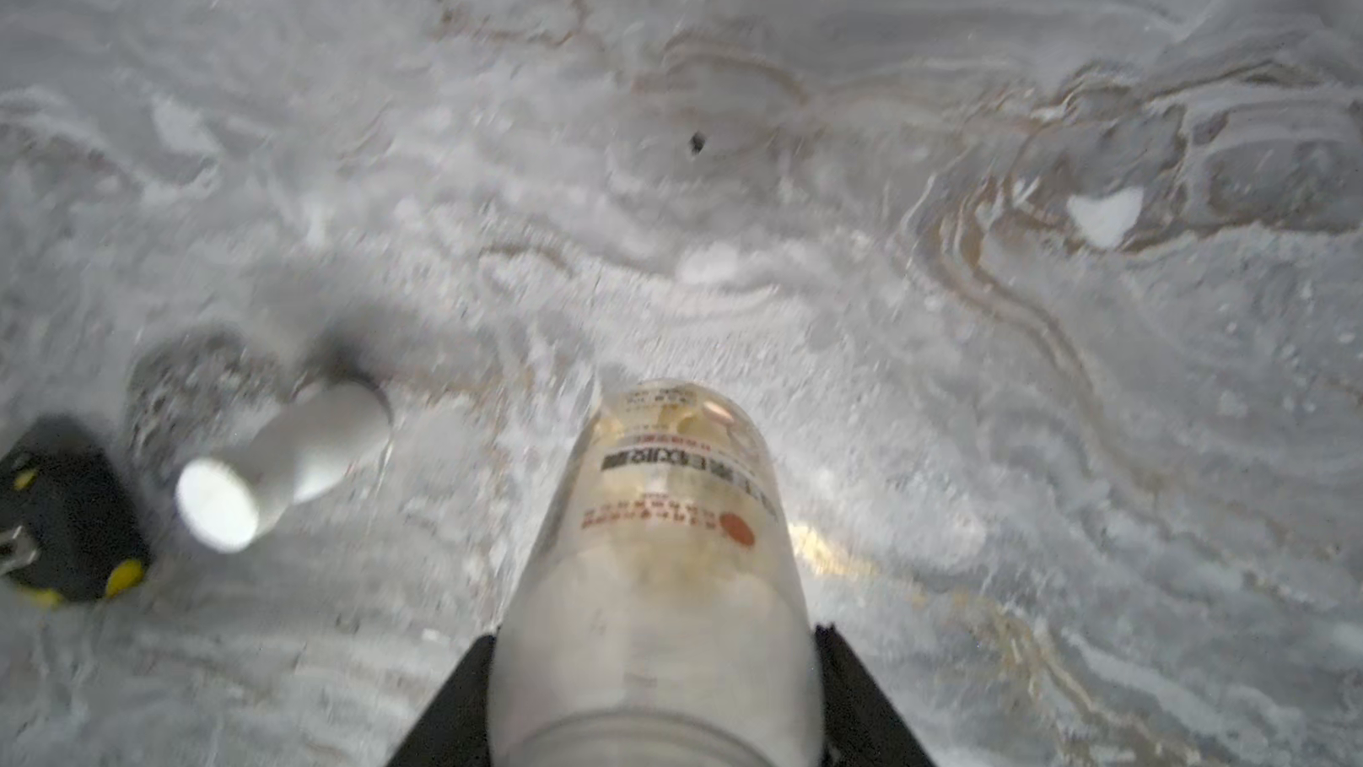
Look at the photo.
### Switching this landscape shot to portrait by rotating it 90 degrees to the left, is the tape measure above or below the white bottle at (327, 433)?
Below.

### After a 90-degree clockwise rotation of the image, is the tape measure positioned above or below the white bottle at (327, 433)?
Above.

